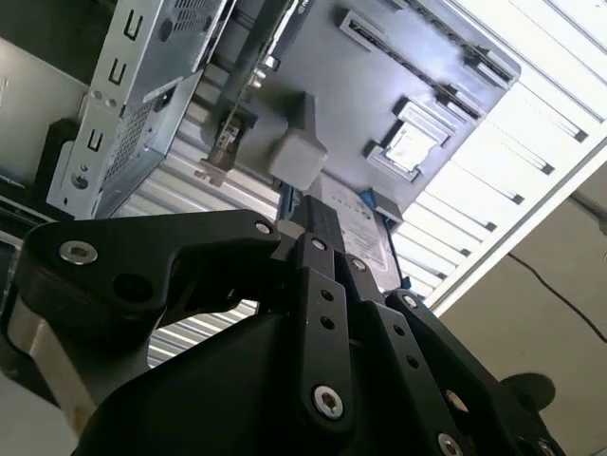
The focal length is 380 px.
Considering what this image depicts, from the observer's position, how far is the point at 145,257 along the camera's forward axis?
78 millimetres

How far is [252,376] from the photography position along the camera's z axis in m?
0.07

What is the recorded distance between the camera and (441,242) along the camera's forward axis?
16.58 inches

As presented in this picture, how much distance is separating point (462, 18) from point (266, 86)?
0.17 m

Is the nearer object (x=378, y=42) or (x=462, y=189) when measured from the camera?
(x=378, y=42)

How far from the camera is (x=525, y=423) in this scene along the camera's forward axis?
0.08m

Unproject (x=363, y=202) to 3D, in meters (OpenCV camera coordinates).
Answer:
(0.059, -0.024, 0.365)

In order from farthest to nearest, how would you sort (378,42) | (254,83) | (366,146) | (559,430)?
(559,430) → (366,146) → (378,42) → (254,83)

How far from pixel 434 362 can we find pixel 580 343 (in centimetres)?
199.5

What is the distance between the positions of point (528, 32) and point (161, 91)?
0.30m

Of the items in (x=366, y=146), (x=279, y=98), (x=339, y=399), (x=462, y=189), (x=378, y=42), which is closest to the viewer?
(x=339, y=399)

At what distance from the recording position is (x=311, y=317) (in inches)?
3.17

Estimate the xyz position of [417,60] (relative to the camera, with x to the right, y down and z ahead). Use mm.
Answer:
(97, -141, 314)

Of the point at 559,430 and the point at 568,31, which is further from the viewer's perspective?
the point at 559,430

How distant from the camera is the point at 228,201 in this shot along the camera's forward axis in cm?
39.6

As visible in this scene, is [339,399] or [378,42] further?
[378,42]

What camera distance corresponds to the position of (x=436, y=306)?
470 millimetres

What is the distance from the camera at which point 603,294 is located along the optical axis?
142.9cm

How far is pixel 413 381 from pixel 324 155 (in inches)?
6.44

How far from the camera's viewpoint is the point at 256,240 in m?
0.11

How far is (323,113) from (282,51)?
97mm

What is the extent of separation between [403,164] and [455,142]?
2.08 inches

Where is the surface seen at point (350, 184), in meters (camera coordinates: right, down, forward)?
(0.047, -0.042, 0.374)
